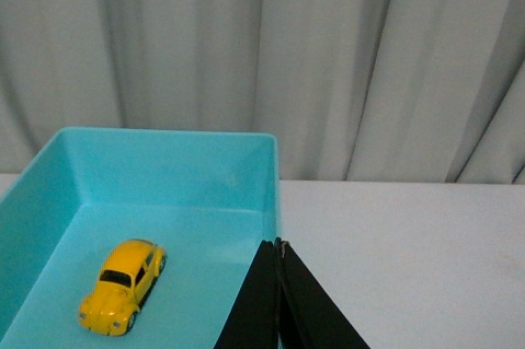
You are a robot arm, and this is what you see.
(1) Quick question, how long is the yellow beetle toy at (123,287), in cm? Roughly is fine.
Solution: The estimate for the length of the yellow beetle toy at (123,287) is 9 centimeters.
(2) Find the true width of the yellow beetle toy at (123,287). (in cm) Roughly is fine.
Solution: The estimated width of the yellow beetle toy at (123,287) is 4 centimeters.
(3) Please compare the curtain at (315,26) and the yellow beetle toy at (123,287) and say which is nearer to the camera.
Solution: Between the curtain at (315,26) and the yellow beetle toy at (123,287), the one that comes first in depth is the yellow beetle toy.
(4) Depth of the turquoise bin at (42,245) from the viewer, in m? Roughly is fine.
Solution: The estimated depth of the turquoise bin at (42,245) from the camera is 0.44 meters.
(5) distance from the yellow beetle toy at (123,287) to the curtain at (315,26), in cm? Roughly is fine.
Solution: The yellow beetle toy at (123,287) and the curtain at (315,26) sit about 32 centimeters from each other.
